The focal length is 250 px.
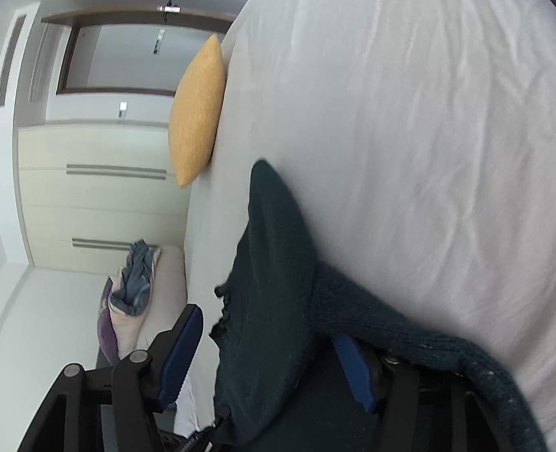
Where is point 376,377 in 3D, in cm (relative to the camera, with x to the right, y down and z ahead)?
(3.4, 5.0, 6.7)

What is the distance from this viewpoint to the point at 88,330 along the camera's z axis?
1744 mm

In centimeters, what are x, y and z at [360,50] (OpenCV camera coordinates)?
(5.8, -12.0, 13.1)

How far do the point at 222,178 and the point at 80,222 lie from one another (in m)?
2.637

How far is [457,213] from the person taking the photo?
0.082m

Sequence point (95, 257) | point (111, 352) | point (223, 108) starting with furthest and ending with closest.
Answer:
1. point (95, 257)
2. point (111, 352)
3. point (223, 108)

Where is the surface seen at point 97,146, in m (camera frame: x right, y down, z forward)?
(-1.841, -0.861, 1.966)

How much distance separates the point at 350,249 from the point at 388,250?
0.030m

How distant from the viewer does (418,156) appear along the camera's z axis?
0.100m

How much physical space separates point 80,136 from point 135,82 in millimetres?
1453

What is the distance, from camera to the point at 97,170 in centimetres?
204.1

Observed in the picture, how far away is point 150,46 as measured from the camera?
2.559 meters

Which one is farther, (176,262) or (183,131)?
(176,262)

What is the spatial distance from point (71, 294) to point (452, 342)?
3.062 meters

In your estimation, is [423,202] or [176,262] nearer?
[423,202]

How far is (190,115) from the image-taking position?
0.619 meters

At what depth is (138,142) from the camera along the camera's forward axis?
7.041ft

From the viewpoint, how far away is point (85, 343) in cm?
160.2

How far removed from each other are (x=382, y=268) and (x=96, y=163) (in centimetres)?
281.4

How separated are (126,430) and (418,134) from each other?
0.155 m

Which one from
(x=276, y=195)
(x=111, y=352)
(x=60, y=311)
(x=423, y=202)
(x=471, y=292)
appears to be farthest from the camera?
(x=60, y=311)

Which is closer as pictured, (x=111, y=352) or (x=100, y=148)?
(x=111, y=352)

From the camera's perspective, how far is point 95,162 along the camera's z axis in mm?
2015
